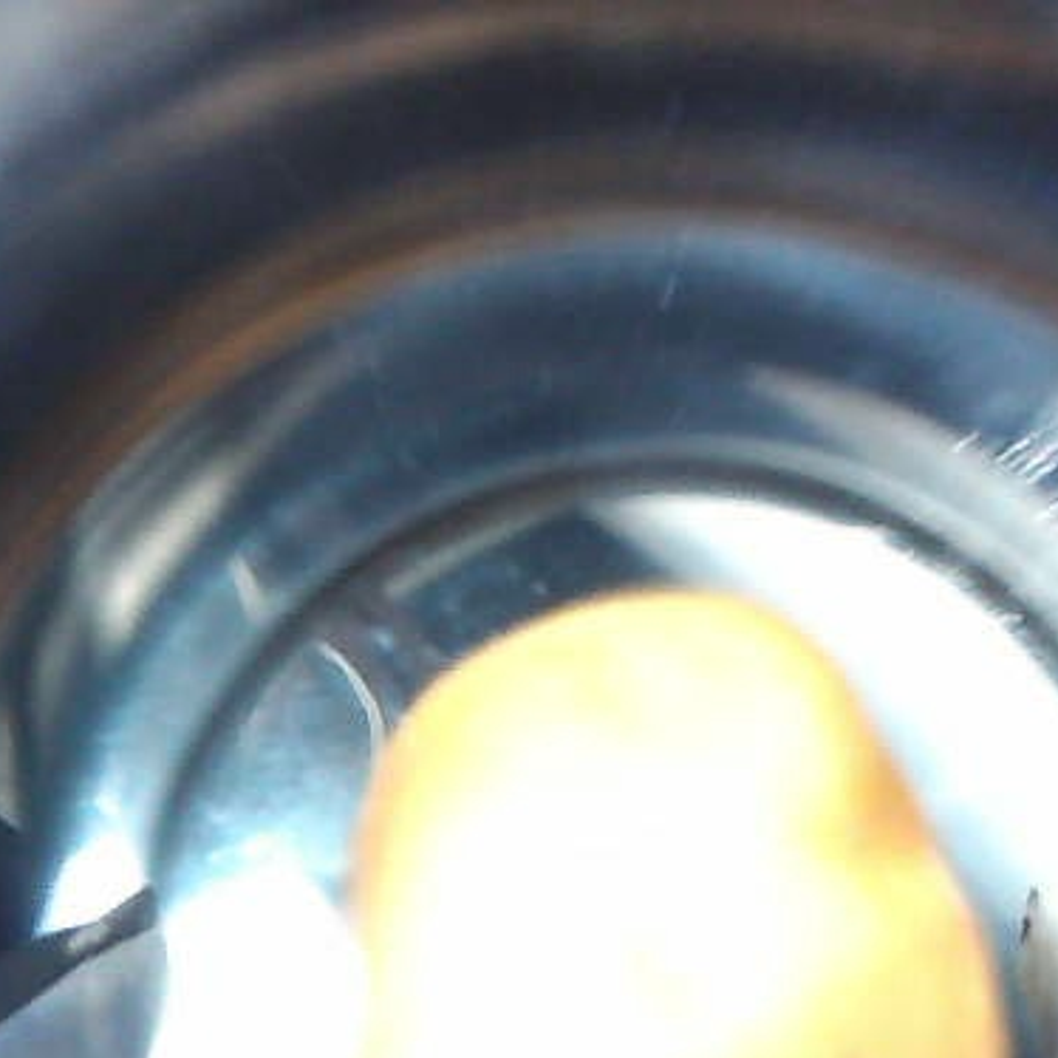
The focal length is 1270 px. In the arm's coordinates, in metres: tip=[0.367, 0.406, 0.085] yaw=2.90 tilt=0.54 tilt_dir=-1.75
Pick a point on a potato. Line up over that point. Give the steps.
Potato: at (657, 960)
Where the gripper would land: (595, 921)
Gap right in the picture ~ 0.006 m
Gap up in the picture ~ -0.002 m
Picture right, in the arm's axes = (cos(yaw), sin(yaw)) = (cos(2.90), sin(2.90)) = (-0.971, 0.239)
Picture up, in the arm's axes = (-sin(yaw), cos(yaw)) = (-0.239, -0.971)
Move = gap right * picture right + gap up * picture up = 0.006 * (-0.971, 0.239) + (-0.002) * (-0.239, -0.971) = (-0.005, 0.003) m
Goal = tip + move = (0.367, 0.406) + (-0.005, 0.003) = (0.362, 0.409) m
Length of the move = sqrt((-0.005)**2 + 0.003**2) = 0.006 m
Lined up before moving (within 0.02 m)? 0.006 < 0.02, so yes
